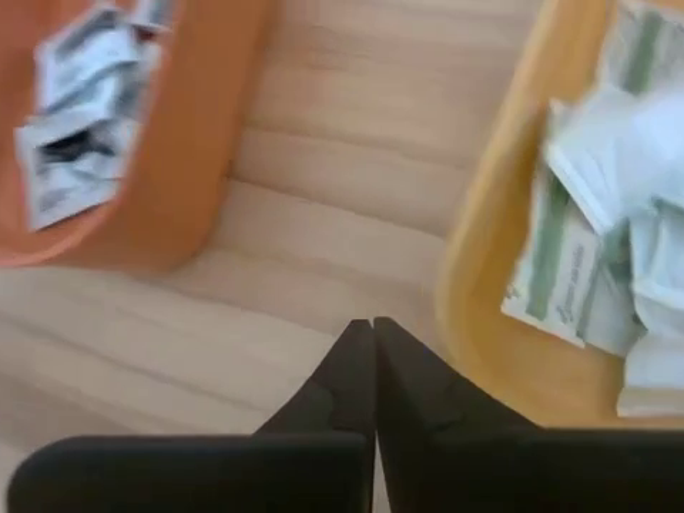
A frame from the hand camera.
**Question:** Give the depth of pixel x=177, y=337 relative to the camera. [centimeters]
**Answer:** 19.5 centimeters or so.

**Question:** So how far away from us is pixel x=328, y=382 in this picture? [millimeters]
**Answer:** 71 millimeters.

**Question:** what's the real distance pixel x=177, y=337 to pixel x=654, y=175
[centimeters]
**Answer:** 19.0 centimeters or so.

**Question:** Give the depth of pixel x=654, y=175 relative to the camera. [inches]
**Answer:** Roughly 6.2 inches.

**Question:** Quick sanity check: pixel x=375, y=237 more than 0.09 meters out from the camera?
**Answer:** yes

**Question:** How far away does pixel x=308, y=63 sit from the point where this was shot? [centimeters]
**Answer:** Pixel x=308, y=63 sits about 21.1 centimeters away.

